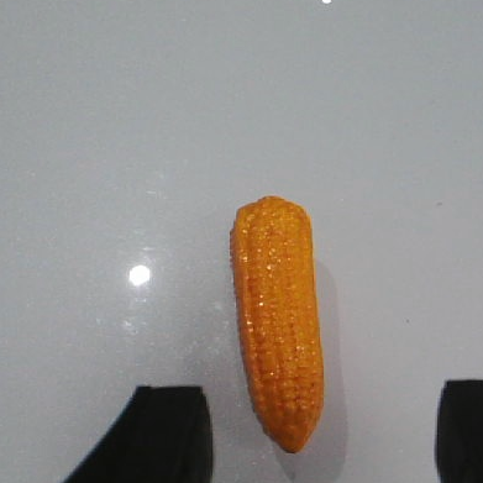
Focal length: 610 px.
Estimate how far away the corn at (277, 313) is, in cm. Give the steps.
Real span ≈ 13.3 cm
Edge pixels: (267, 197), (289, 451)
Span in the image = √((289 - 267)² + (451 - 197)²) = 255 px
Depth = focal length · real span / span in the image = 610 · 13.3 / 255 = 31.8 cm
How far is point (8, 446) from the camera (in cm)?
30.8
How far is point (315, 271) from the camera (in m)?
0.358
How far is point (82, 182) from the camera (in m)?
0.389
